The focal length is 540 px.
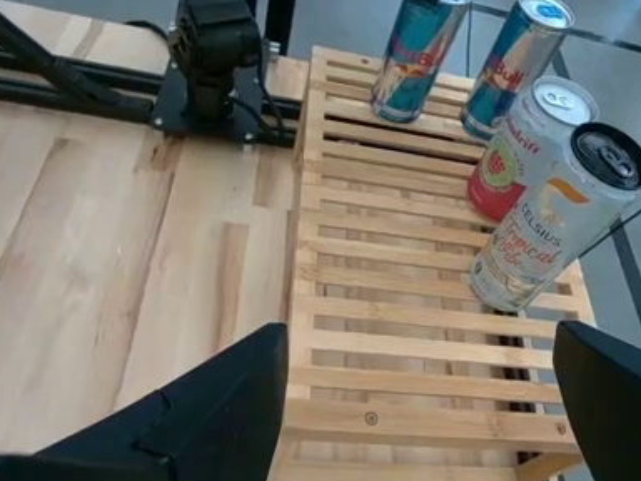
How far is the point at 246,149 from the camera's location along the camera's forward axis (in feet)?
2.30

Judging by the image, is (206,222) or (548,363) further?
(206,222)

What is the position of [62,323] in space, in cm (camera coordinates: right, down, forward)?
(-24.0, 7.8, 53.3)

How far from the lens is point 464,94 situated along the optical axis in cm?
56.9

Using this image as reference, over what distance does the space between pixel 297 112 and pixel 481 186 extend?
34.3 cm

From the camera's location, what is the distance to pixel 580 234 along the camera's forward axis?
32.8 cm

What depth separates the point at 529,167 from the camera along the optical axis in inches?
16.14

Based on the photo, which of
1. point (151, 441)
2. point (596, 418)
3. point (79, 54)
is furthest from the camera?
point (79, 54)

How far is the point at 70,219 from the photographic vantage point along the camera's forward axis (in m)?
0.60

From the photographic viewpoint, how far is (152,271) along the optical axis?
1.901 ft

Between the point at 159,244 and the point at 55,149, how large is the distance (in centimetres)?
17.5

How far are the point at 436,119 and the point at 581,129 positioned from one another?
0.23m

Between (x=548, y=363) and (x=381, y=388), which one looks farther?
(x=548, y=363)

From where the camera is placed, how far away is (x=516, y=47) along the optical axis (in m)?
0.45

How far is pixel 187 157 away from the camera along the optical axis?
674mm

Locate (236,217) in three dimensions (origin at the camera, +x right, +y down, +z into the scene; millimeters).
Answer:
(-95, -26, 636)

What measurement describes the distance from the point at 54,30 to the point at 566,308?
72.4cm

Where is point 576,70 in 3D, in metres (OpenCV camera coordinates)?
(1.247, -0.825, 2.516)

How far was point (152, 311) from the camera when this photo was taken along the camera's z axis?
55.4 centimetres

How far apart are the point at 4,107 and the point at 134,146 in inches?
6.02

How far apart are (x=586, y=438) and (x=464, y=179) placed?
0.43 metres

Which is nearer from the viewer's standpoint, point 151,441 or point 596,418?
point 151,441

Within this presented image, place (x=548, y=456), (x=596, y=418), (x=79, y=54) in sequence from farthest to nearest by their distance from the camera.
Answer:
1. (x=79, y=54)
2. (x=548, y=456)
3. (x=596, y=418)
